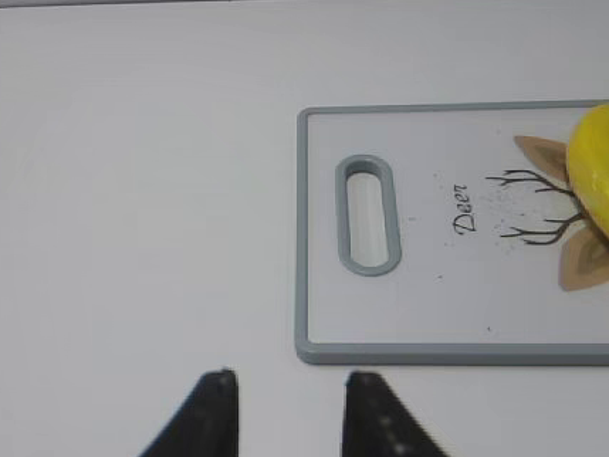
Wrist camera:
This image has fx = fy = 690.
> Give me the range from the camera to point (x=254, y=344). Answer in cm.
40.7 centimeters
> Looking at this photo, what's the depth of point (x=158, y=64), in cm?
60.0 centimeters
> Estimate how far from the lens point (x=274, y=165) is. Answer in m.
0.510 meters
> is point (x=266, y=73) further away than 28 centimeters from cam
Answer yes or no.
Yes
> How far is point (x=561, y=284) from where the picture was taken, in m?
0.425 meters
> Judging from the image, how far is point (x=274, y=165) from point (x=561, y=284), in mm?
211 millimeters
